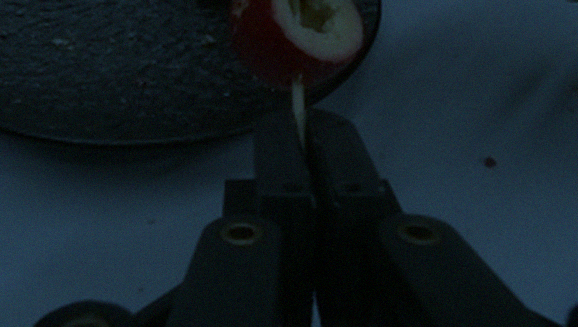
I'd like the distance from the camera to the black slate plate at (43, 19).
The depth of the black slate plate at (43, 19) is 8.0 in.
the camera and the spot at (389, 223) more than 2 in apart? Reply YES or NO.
YES
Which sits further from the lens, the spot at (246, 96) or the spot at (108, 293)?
Of the pair the spot at (108, 293) and the spot at (246, 96), the one farther out is the spot at (246, 96).
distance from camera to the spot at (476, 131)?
From the lens, the spot at (476, 131) is about 8.4 in away.
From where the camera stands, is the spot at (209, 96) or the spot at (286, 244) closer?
Of the spot at (209, 96) and the spot at (286, 244), nearest the camera position is the spot at (286, 244).
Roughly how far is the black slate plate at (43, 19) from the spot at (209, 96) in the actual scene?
The straight-line distance between the black slate plate at (43, 19) and the spot at (209, 96) is 3.3 in.
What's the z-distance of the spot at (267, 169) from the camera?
The estimated depth of the spot at (267, 169) from the camera is 3.4 in.
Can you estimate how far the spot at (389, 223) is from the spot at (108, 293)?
The spot at (108, 293) and the spot at (389, 223) sit about 4.1 in from each other.
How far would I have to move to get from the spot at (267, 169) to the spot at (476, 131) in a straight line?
The spot at (267, 169) and the spot at (476, 131) sit about 5.9 in from each other.
